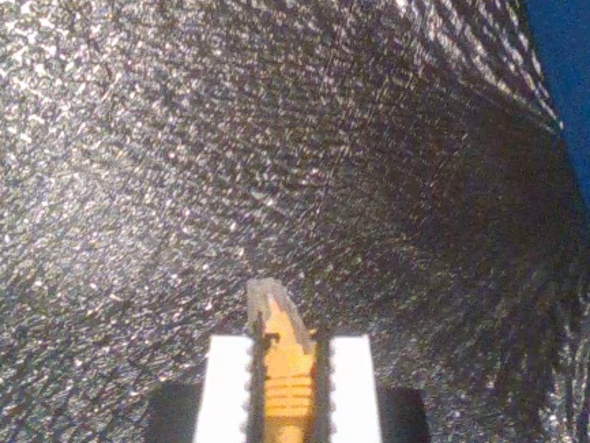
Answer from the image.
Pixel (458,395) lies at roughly 34 centimetres from the camera.
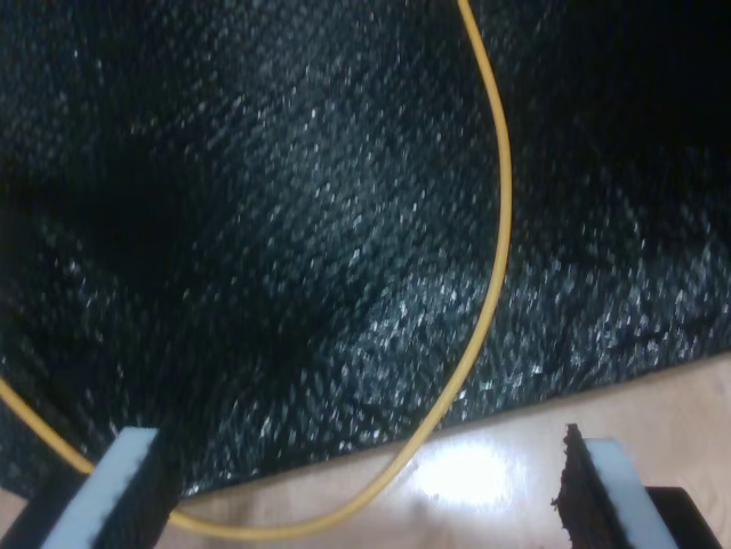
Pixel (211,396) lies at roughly 35 centimetres from the camera.
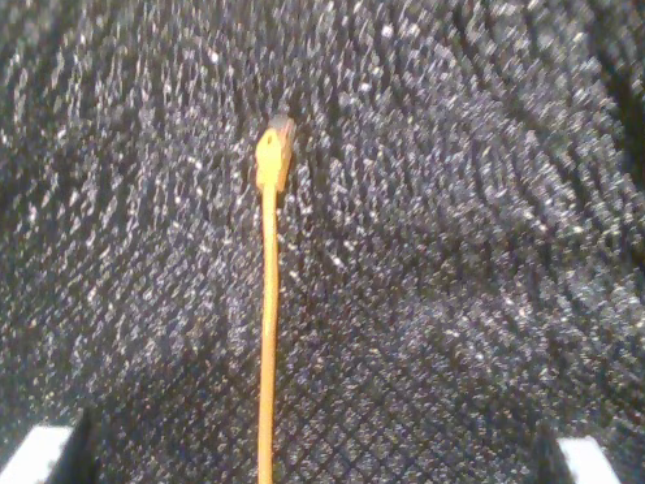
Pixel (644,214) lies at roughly 36 centimetres from the camera.
